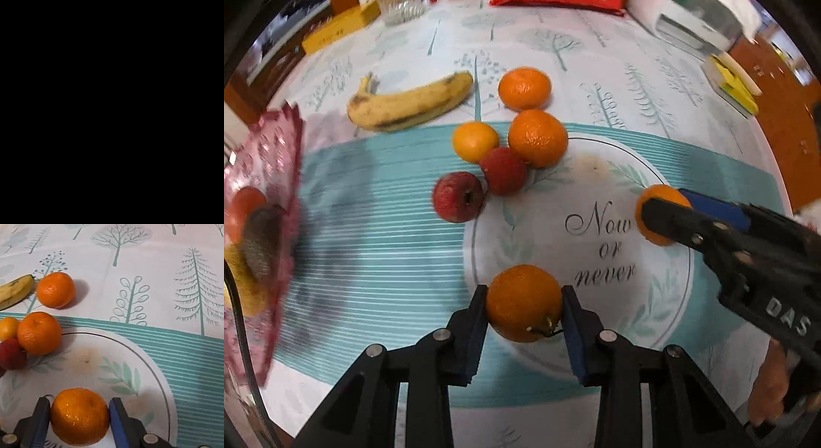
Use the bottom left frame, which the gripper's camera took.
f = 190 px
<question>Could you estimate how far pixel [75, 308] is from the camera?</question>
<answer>Roughly 22.0 centimeters.</answer>
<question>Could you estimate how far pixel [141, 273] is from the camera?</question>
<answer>Roughly 23.3 centimeters.</answer>
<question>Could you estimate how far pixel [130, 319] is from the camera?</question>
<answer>Roughly 20.2 centimeters.</answer>
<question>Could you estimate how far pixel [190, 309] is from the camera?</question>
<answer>Roughly 19.7 centimeters.</answer>
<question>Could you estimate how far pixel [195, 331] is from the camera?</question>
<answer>Roughly 18.4 centimeters.</answer>
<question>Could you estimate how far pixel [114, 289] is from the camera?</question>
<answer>Roughly 22.5 centimeters.</answer>
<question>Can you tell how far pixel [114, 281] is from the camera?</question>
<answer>Roughly 23.2 centimeters.</answer>
